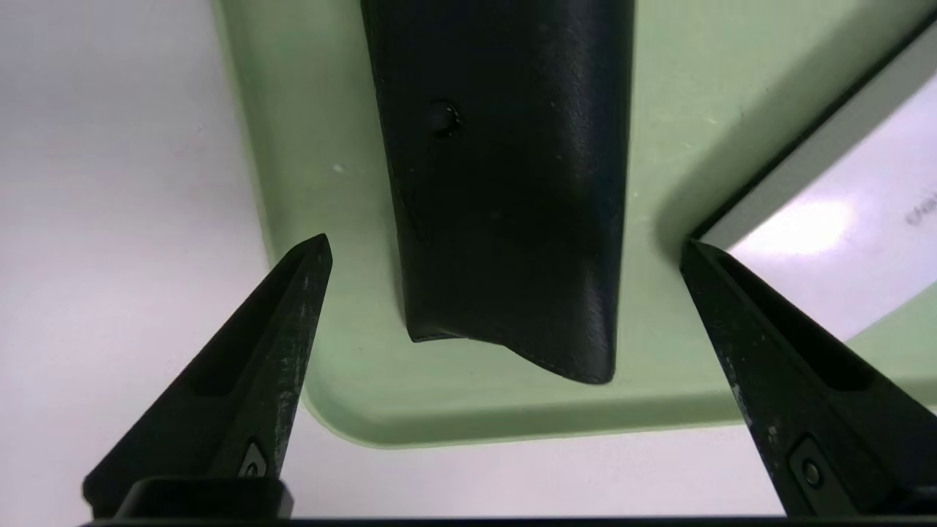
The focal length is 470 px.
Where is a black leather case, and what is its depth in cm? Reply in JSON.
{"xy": [502, 72], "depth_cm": 11.3}
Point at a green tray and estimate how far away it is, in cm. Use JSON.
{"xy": [747, 63], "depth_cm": 14.9}
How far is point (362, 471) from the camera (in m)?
0.210
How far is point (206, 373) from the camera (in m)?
0.077
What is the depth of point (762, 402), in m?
0.089
